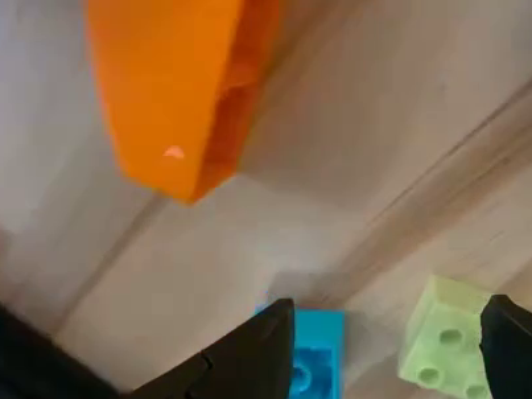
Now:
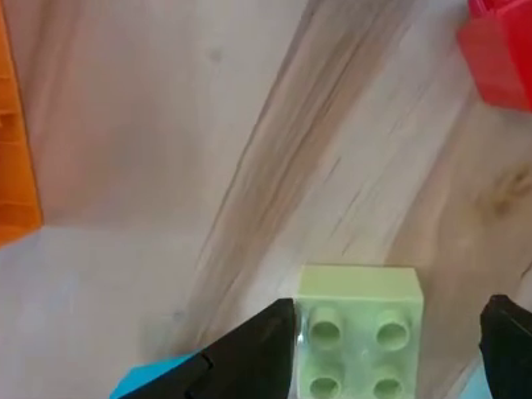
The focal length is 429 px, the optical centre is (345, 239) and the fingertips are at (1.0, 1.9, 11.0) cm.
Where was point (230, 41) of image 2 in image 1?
[459, 81]
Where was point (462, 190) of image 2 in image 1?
out of view
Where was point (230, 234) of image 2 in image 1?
[385, 229]
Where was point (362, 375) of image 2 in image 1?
[461, 375]
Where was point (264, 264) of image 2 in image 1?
[404, 261]
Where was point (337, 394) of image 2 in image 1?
[437, 383]
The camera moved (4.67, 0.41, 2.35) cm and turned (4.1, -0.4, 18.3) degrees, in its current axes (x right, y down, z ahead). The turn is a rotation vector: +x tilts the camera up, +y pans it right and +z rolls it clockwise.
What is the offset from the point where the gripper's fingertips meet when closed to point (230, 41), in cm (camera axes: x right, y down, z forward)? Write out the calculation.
In image 1: (459, 81)
Lens distortion: small
With the camera's turn undone = (459, 81) rotated by (-4.1, 0.4, -18.3) degrees = (410, 87)
Shift in x = 410 - 230 = 180 px
Pixels from centre = 410 - 345 = 65 px
Depth = (focal length * move right - pixels from centre * move ahead) / shift = (429 * 4.67 - 65 * 2.35) / 180 = (2003.43 - 152.75) / 180 = 1850.68 / 180 = 10.3 cm
Right of the camera = (x - centre x) * depth / focal length = (230 - 345) * 10.3 / 429 = -2.8 cm
Down from the camera = (y - centre y) * depth / focal length = (41 - 239) * 10.3 / 429 = -4.8 cm
Offset = (right, down, depth) - fingertips = (-2.8, -4.8, 10.3) - (1.0, 1.9, 11.0) = (-3.8, -6.7, -0.7) cm
Would closing now pinch that exact spot? no
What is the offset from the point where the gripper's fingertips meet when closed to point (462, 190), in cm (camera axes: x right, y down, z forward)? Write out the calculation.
In image 1: out of view, so can't triangulate
Depth by eye ~ 11.4 cm
Right of the camera = (x - centre x) * depth / focal length = (462 - 345) * 11.4 / 429 = 3.1 cm
Down from the camera = (y - centre y) * depth / focal length = (190 - 239) * 11.4 / 429 = -1.3 cm
Offset = (right, down, depth) - fingertips = (3.1, -1.3, 11.4) - (1.0, 1.9, 11.0) = (2.1, -3.2, 0.4) cm
Would closing now pinch that exact spot? no
